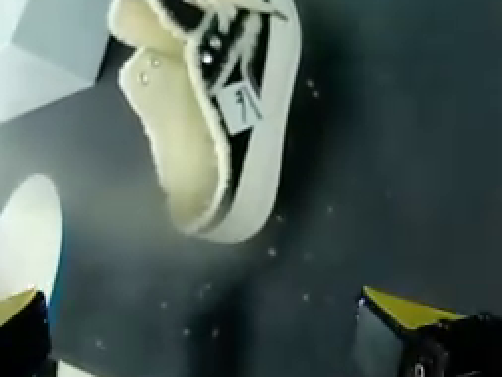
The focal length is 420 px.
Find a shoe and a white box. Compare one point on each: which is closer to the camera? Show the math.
Shoe: pixel (209, 72), depth ≈ 28.9 cm
White box: pixel (32, 52), depth ≈ 50.8 cm
Comparison: 28.9 < 50.8
Answer: shoe
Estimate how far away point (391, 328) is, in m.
0.081
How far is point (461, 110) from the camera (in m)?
0.239
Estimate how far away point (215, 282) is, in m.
0.327
